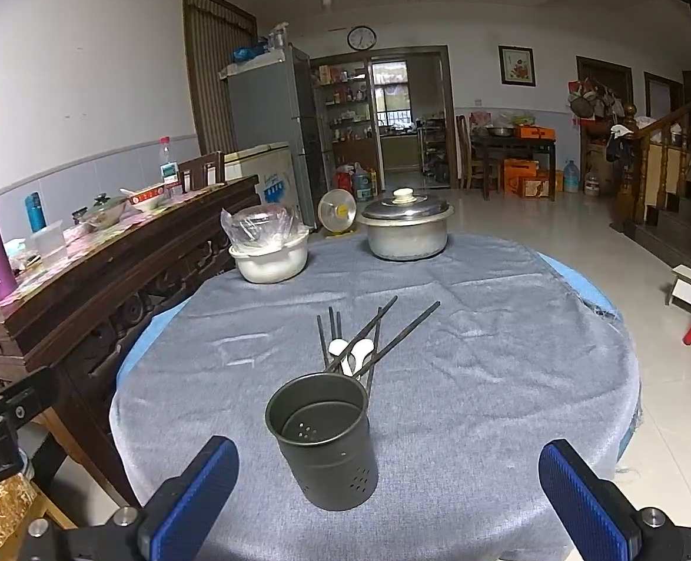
| camera-to-point column 648, row 450 distance | 749mm. |
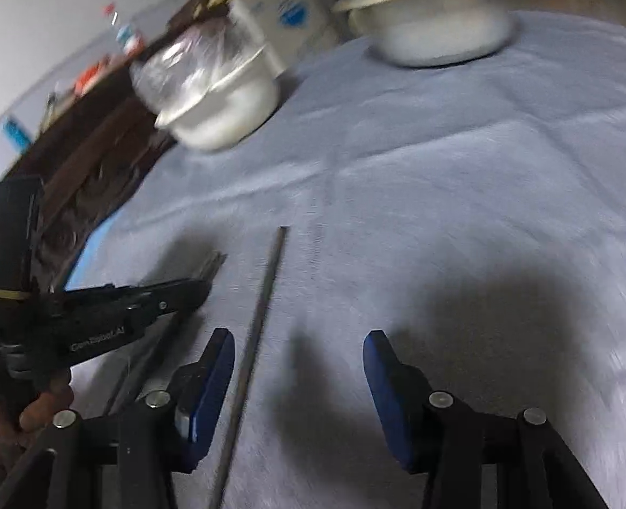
| camera-to-point column 324, row 480 distance | 124mm. |
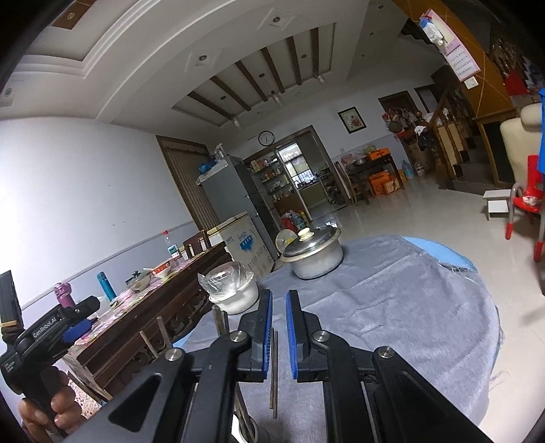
| camera-to-point column 117, row 289 distance | 1322mm. |
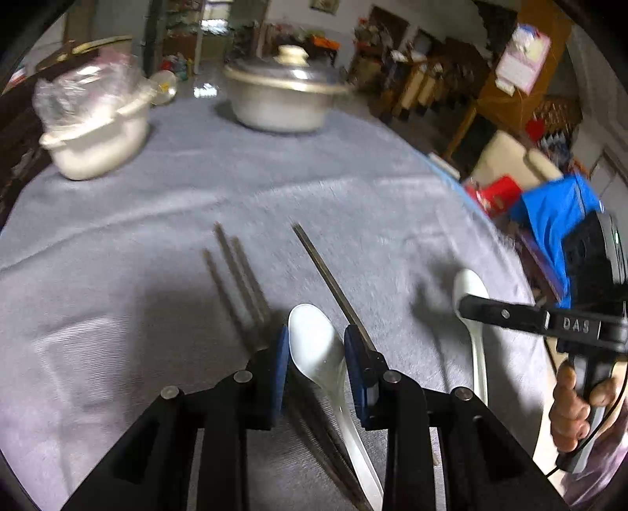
| camera-to-point column 239, row 282 distance | 175mm. |
